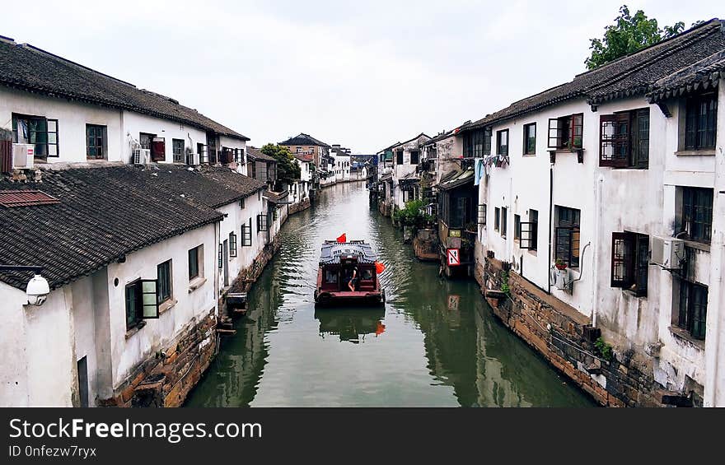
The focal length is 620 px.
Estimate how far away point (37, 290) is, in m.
7.09
